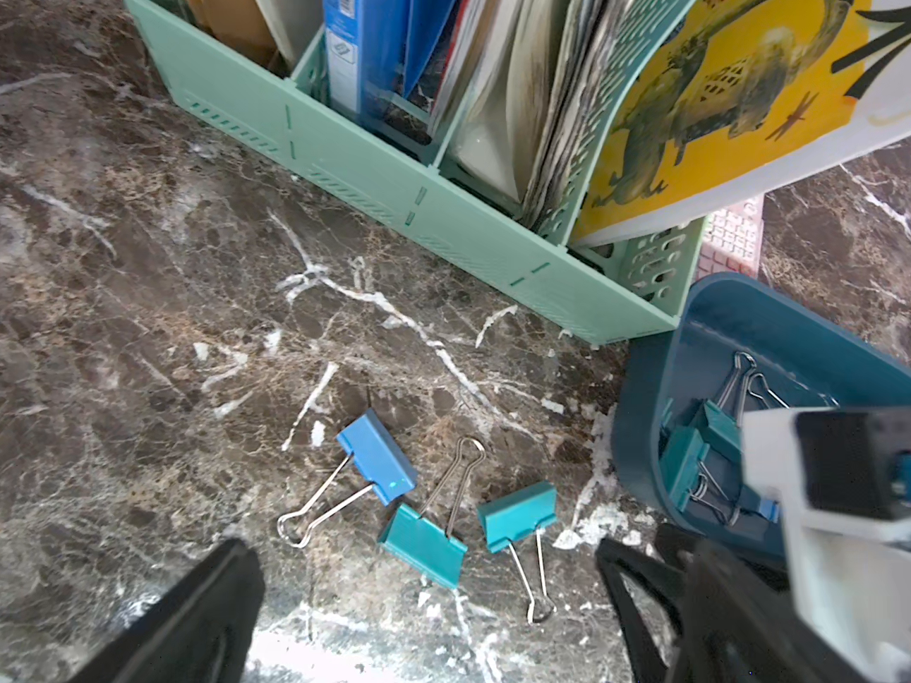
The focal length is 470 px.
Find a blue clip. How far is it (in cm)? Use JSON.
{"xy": [378, 457], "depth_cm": 28.8}
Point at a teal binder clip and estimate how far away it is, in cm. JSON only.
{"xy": [425, 545], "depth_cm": 28.6}
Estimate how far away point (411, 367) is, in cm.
31.5
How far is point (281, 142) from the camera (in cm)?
28.6
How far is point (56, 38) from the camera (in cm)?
29.2
